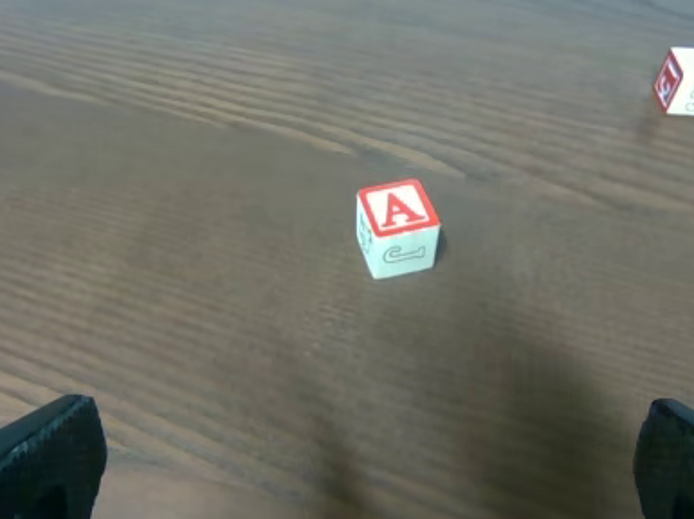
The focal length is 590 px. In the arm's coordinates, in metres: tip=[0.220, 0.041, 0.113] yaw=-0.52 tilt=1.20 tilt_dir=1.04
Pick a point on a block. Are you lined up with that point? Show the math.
Block: pixel (399, 231)
Where the gripper would land if lowered vertically: below the picture
Gap right in the picture ≈ 0.018 m
Gap up in the picture ≈ 0.126 m
Picture right, in the arm's axes = (cos(yaw), sin(yaw)) = (cos(-0.52), sin(-0.52)) = (0.868, -0.497)
Picture up, in the arm's axes = (-sin(yaw), cos(yaw)) = (0.497, 0.868)
Move = gap right × picture right + gap up × picture up = 0.018 × (0.868, -0.497) + 0.126 × (0.497, 0.868) = (0.078, 0.100) m
Target = tip + move = (0.220, 0.041) + (0.078, 0.100) = (0.298, 0.141) m
Length of the move = √(0.078² + 0.100²) = 0.127 m
Lined up (within 0.02 m)? 0.127 ≥ 0.02, so no
